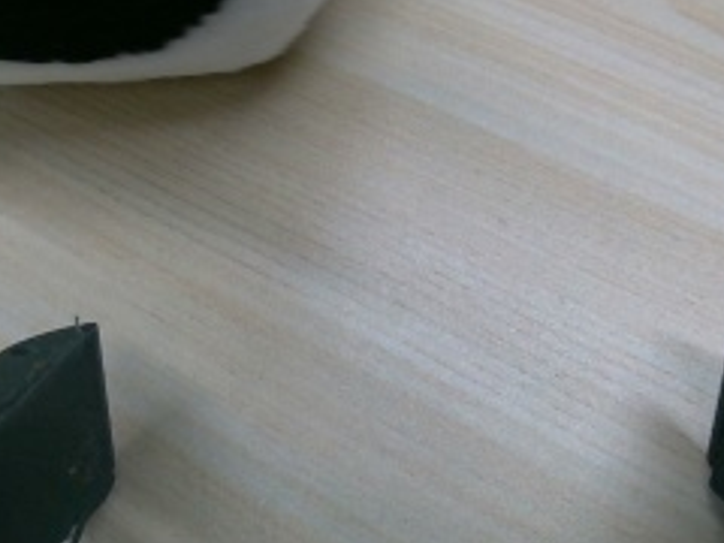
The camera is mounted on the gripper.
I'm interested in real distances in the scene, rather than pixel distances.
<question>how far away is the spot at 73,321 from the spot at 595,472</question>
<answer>8.9 cm</answer>
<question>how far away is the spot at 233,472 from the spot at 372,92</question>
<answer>8.1 cm</answer>
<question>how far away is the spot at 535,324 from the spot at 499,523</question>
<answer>3.4 cm</answer>
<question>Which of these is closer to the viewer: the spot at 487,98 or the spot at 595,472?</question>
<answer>the spot at 595,472</answer>
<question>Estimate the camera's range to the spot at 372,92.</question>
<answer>13.8 cm</answer>
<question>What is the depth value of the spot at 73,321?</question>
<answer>11.1 cm</answer>
